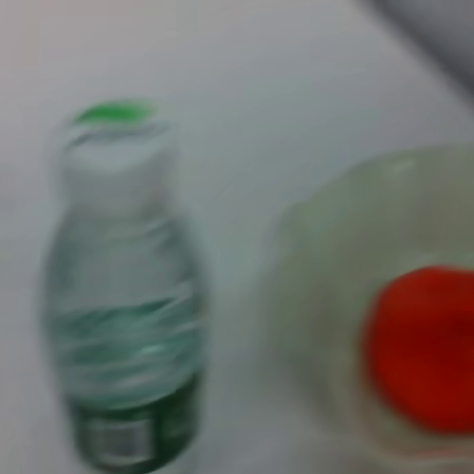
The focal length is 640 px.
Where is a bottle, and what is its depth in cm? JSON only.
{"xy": [124, 312], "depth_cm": 20.1}
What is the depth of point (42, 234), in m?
0.386
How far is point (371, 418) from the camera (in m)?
0.310
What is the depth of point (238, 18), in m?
0.578
